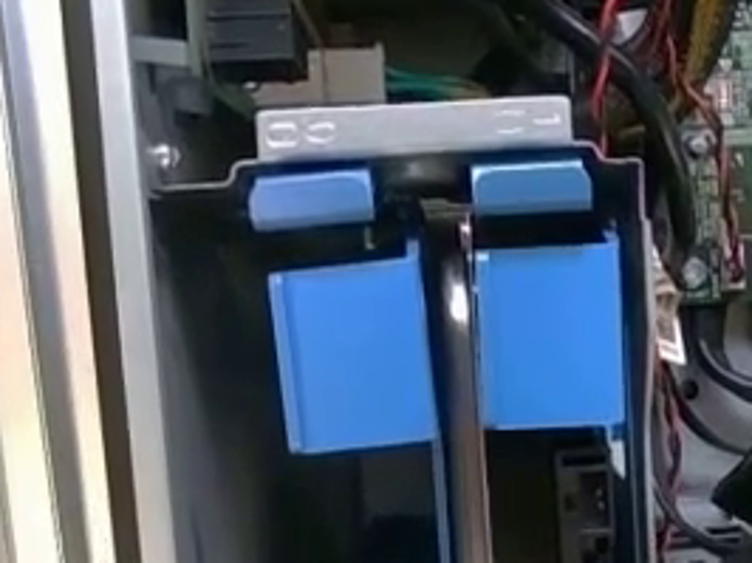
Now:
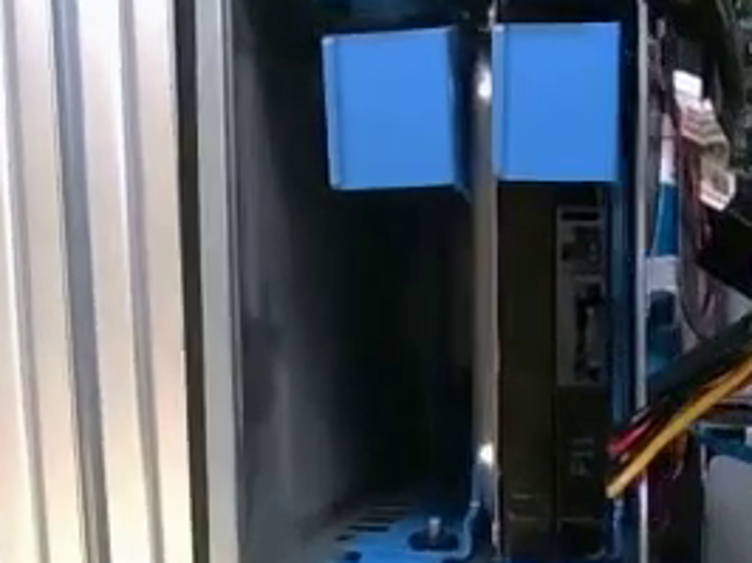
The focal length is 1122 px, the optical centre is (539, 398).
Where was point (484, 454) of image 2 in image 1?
out of view
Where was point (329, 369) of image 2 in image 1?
out of view
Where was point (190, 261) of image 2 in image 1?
out of view
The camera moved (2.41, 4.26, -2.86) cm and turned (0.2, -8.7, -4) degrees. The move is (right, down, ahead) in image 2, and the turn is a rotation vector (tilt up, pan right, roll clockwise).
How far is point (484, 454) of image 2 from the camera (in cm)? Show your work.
Match in image 1: out of view, so can't triangulate
Depth ≈ 20.5 cm
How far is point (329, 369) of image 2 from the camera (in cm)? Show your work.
Match in image 1: out of view, so can't triangulate
Depth ≈ 25.3 cm
